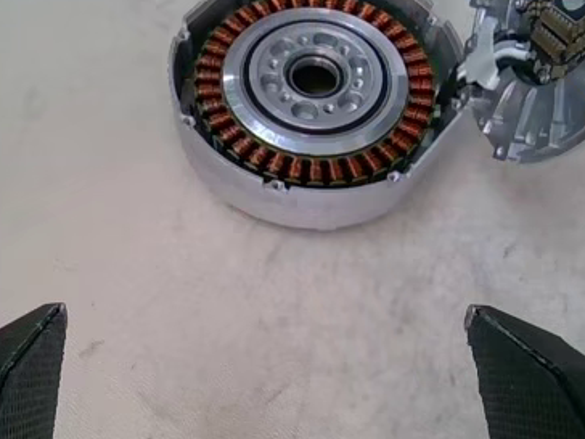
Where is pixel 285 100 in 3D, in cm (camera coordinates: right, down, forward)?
(-0.3, -3.7, 20.1)

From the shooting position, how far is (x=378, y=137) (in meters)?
0.197

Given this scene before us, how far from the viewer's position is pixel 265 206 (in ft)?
0.640

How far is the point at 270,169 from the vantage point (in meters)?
0.190

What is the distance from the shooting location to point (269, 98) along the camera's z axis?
20.0 centimetres

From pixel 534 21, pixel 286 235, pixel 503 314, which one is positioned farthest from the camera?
pixel 286 235

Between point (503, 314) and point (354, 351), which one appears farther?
point (354, 351)

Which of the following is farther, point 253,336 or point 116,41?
point 116,41

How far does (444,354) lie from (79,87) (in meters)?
0.154

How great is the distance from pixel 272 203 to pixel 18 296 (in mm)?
83

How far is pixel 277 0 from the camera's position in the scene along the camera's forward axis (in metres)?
0.216

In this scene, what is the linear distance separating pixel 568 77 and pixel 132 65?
149 millimetres

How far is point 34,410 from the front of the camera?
83 mm

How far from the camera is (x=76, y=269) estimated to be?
193 mm

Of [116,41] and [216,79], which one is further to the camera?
[116,41]

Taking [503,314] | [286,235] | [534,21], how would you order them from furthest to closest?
1. [286,235]
2. [534,21]
3. [503,314]

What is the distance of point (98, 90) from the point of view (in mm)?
228

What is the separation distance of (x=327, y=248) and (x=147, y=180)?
64 millimetres

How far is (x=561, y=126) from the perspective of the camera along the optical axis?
0.148 meters

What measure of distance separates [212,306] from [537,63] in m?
0.110

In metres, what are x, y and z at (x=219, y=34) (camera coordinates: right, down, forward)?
(-0.024, -0.061, 0.208)

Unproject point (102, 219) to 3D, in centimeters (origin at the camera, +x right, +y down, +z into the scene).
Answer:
(-6.2, 0.0, 20.3)

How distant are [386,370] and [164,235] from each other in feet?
0.260
